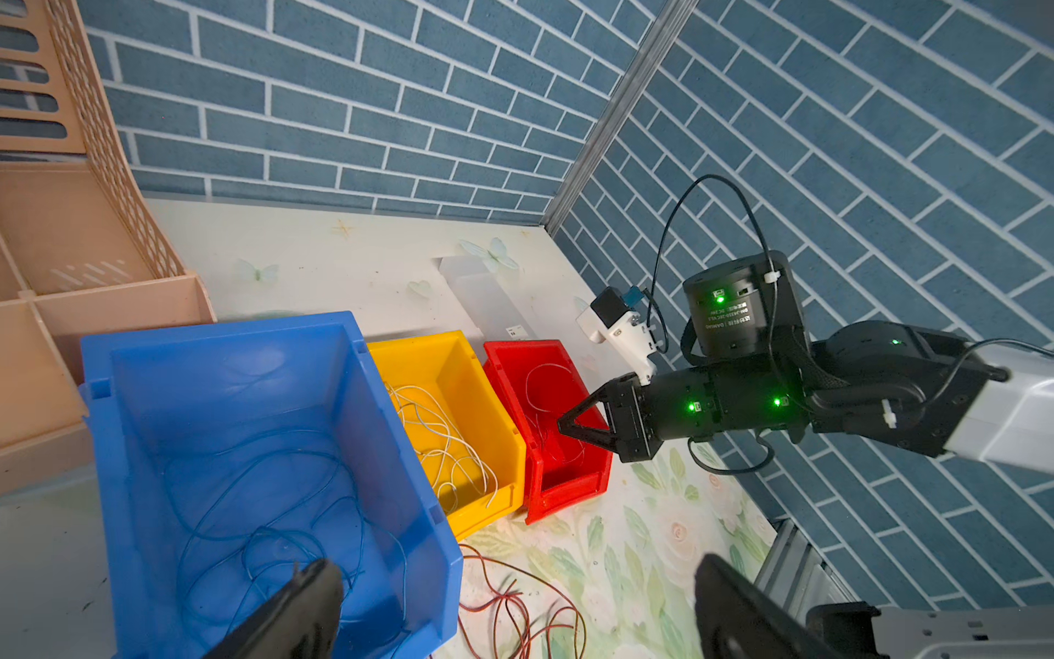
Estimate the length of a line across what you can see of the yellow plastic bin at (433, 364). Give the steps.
Actual span: about 18.1 cm
Edges: (417, 338), (503, 516)
Span in the image = sqrt((503 - 417)^2 + (516 - 338)^2) = 198 px
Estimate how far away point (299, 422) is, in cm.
33.9
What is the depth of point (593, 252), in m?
0.802
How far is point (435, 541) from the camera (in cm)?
23.6
